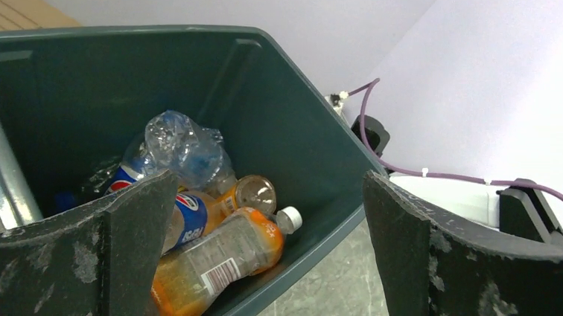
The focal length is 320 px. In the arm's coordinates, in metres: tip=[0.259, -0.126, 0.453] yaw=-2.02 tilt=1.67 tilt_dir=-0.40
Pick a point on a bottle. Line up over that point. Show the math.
Bottle: pixel (232, 254)
Spot straight below the gripper: (167, 299)
Offset right in the picture ≈ 0.046 m
Offset up in the picture ≈ 0.043 m
Picture right, in the arm's axes = (cos(yaw), sin(yaw)) = (cos(-2.02), sin(-2.02)) = (-0.434, -0.901)
Picture up, in the arm's axes = (-sin(yaw), cos(yaw)) = (0.901, -0.434)
Move = offset right × picture right + offset up × picture up = 0.046 × (-0.434, -0.901) + 0.043 × (0.901, -0.434) = (0.019, -0.060) m
Target = tip + move = (0.259, -0.126) + (0.019, -0.060) = (0.278, -0.186) m
Length of the move = √(0.019² + (-0.060)²) = 0.063 m
Lined up before the move (within 0.02 m)? 0.063 ≥ 0.02, so no
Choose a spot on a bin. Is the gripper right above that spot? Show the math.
Bin: pixel (70, 85)
Spot straight below the gripper: (167, 299)
Offset right in the picture ≈ -0.144 m
Offset up in the picture ≈ 0.155 m
Picture right, in the arm's axes = (cos(yaw), sin(yaw)) = (cos(-2.02), sin(-2.02)) = (-0.434, -0.901)
Picture up, in the arm's axes = (-sin(yaw), cos(yaw)) = (0.901, -0.434)
Move = offset right × picture right + offset up × picture up = -0.144 × (-0.434, -0.901) + 0.155 × (0.901, -0.434) = (0.202, 0.062) m
Target = tip + move = (0.259, -0.126) + (0.202, 0.062) = (0.461, -0.064) m
Length of the move = √(0.202² + 0.062²) = 0.211 m
Lined up (within 0.02 m)? 0.211 ≥ 0.02, so no
